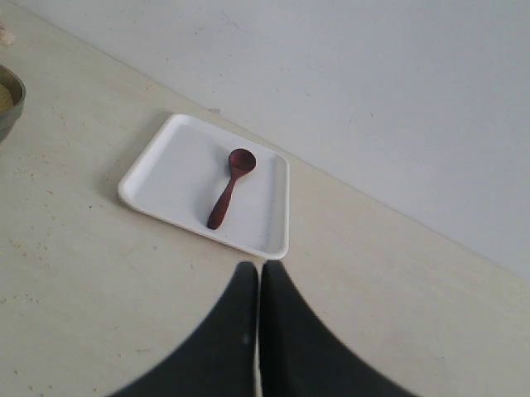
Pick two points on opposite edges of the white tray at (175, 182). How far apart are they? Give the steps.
Actual size ≈ 19.5 cm
Opposite edges: (142, 154), (288, 213)
Size in pixels = √((288 − 142)² + (213 − 154)²) = 157 px
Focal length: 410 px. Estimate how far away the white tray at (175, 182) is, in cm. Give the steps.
Distance = focal length × actual size ÷ size in pixels = 410 × 19.5 ÷ 157 = 50.9 cm
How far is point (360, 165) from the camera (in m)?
0.672
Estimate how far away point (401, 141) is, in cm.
63.4
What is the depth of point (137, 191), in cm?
44.7
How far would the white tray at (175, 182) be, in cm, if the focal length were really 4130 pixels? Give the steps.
Distance = focal length × actual size ÷ size in pixels = 4130 × 19.5 ÷ 157 = 513.0 cm
